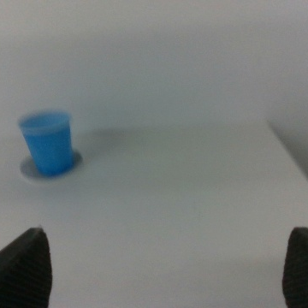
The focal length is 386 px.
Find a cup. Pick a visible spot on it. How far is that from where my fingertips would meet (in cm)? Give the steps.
Where the fingertips would meet: pixel (166, 260), depth ≈ 11.9 cm
Cup: pixel (47, 142), depth ≈ 51.0 cm
Ahead = object depth − fingertip depth = 51.0 − 11.9 = 39.1 cm
Right of the fingertips ≈ -13.2 cm
Down from the fingertips ≈ -5.0 cm
Distance = √(ahead² + right² + down²) = √(39.1² + (-13.2)² + (-5.0)²) = 41.6 cm
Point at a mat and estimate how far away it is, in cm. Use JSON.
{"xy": [30, 168], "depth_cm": 57.3}
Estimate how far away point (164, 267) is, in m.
0.377
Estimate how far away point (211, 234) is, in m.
0.415
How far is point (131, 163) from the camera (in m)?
0.566
